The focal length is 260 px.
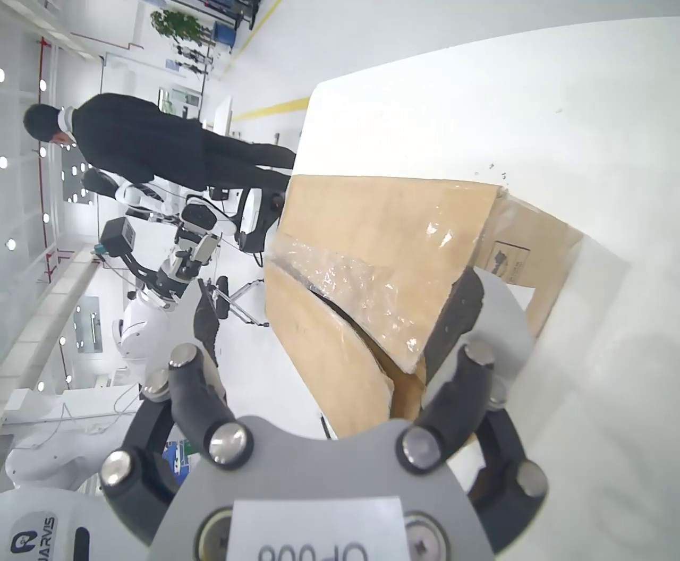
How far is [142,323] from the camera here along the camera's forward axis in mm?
413

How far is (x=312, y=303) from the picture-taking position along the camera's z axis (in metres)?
0.267

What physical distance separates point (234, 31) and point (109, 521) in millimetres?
6860

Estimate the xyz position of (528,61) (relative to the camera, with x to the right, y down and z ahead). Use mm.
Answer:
(207, -221, 243)

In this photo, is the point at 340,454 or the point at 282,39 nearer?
the point at 340,454

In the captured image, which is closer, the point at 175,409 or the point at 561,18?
the point at 175,409

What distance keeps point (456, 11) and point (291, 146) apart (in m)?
1.610

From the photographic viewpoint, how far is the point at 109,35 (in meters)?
4.605

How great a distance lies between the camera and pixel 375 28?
1.411 metres

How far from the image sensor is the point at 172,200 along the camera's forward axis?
1.866 metres

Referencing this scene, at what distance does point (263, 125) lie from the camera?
10.190ft

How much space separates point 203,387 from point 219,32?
6904mm

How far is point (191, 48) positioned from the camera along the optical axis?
496.7 cm

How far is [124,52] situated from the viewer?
4873 mm

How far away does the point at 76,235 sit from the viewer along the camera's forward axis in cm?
556.7

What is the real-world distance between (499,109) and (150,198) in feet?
7.252

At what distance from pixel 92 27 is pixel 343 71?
21.850 ft

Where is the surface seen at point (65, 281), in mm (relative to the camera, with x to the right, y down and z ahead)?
(-5852, 208, 5268)

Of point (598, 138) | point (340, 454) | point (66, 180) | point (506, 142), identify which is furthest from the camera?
point (66, 180)

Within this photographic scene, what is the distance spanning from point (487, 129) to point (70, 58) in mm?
8552

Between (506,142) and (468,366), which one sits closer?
(468,366)

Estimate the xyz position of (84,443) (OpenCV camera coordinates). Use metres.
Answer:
(-0.505, 0.351, 0.474)

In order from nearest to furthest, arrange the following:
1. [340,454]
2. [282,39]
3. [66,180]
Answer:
[340,454]
[282,39]
[66,180]
